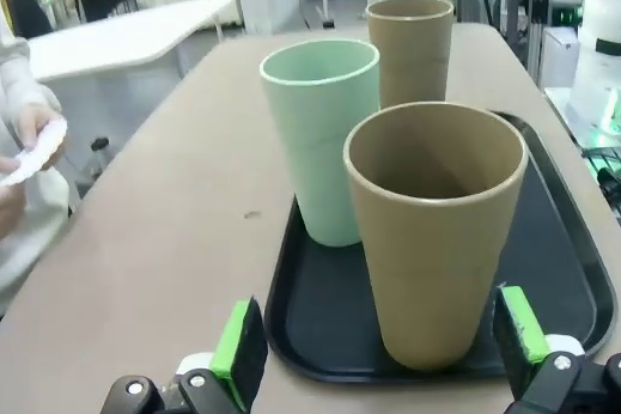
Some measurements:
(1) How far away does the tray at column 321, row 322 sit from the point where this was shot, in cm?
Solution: The depth is 30.5 centimetres.
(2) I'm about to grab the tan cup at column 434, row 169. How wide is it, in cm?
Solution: 7.3 centimetres, roughly.
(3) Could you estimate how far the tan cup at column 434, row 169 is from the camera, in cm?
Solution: Roughly 25.4 centimetres.
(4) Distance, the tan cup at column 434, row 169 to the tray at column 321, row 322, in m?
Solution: It comes to 0.146 metres.
